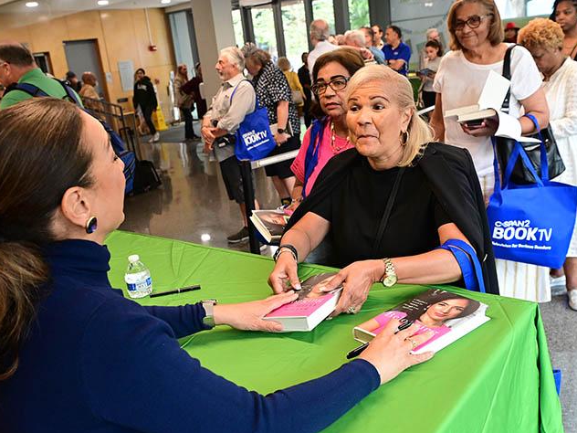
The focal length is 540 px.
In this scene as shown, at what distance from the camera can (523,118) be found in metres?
2.40

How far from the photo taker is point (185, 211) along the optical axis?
19.7 ft

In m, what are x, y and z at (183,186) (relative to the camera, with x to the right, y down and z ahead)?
(-1.42, -0.40, 7.28)

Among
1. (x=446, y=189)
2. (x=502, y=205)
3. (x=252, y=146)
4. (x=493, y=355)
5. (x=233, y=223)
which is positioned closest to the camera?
(x=493, y=355)

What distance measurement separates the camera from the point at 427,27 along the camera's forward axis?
551 inches

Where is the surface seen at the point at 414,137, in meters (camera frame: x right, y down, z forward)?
(0.42, -0.26, 1.81)

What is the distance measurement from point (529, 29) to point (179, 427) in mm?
2747

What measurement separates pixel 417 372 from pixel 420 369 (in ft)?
0.04

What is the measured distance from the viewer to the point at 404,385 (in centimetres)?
109

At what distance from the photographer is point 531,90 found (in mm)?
2410

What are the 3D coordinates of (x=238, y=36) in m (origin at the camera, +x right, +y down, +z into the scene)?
(-1.49, -5.39, 16.14)

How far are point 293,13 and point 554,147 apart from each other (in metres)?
13.2

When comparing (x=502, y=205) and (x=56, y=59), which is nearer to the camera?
(x=502, y=205)

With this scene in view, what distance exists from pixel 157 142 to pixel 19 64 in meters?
9.20

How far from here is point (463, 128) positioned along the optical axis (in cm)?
229

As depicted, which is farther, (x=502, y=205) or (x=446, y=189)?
(x=502, y=205)

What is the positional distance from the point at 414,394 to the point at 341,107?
1.59 m

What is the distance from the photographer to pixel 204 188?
7.01 meters

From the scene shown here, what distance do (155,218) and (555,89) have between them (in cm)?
421

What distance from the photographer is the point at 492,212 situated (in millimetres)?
2210

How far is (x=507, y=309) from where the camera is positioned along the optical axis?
4.37ft

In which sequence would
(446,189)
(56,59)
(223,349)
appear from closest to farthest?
1. (223,349)
2. (446,189)
3. (56,59)

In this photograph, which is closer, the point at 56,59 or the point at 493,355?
the point at 493,355
